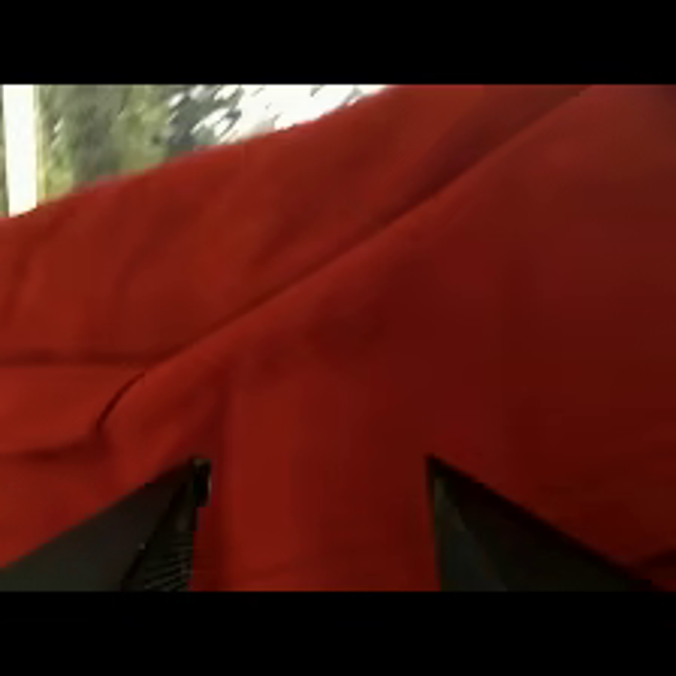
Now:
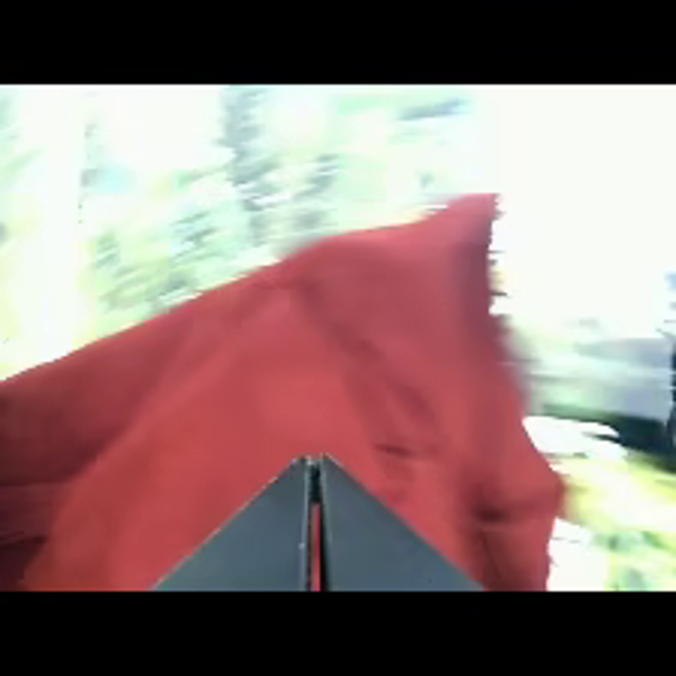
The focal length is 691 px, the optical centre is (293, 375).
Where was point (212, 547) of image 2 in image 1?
on the gripper
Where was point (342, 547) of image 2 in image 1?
on the gripper
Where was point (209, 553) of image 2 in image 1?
on the gripper
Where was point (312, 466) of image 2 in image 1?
on the gripper
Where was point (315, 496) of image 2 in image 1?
on the gripper
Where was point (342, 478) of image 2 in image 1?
on the gripper
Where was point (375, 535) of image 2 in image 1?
on the gripper
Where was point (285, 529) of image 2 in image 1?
on the gripper
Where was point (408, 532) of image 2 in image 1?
on the gripper
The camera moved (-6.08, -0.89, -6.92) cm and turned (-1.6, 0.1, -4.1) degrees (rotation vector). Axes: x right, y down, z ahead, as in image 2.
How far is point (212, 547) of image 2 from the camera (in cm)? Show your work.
Same point in image 1: it moves with the camera, so can't triangulate
Depth by eye ≈ 11.5 cm
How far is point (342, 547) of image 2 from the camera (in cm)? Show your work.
Same point in image 1: it moves with the camera, so can't triangulate
Depth by eye ≈ 11.9 cm
